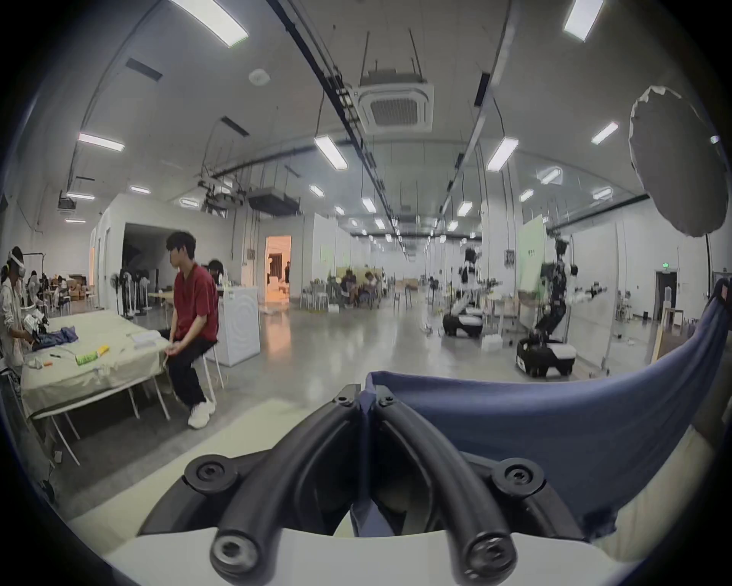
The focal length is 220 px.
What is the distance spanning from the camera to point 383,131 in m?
2.721

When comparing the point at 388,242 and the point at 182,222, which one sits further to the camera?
the point at 388,242

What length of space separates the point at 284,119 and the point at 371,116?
3354mm

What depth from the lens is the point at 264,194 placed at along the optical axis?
5393 mm

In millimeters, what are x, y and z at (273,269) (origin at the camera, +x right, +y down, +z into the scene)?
(-3343, -897, 7324)

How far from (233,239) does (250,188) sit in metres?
1.874

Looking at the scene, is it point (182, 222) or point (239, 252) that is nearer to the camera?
point (182, 222)

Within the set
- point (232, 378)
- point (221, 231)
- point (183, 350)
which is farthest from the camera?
point (221, 231)

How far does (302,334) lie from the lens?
11.777 feet

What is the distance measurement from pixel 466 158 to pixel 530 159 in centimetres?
279.8

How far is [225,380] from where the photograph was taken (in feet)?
5.451

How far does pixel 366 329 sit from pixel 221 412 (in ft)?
10.355

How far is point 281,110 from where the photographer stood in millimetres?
3744

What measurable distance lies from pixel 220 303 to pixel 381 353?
2040mm

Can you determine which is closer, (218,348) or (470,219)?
(218,348)

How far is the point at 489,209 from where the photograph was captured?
511.0 centimetres

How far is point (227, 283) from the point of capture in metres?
1.981

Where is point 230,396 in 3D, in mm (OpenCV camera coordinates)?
(-1104, 838, 1421)

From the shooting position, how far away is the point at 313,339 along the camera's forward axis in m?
3.309

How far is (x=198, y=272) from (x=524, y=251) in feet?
15.669

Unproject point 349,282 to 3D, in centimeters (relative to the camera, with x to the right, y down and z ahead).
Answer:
(-51.1, -36.8, 666.3)

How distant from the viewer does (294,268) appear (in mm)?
6987

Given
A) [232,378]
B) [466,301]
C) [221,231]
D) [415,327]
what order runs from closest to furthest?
[232,378] < [466,301] < [415,327] < [221,231]
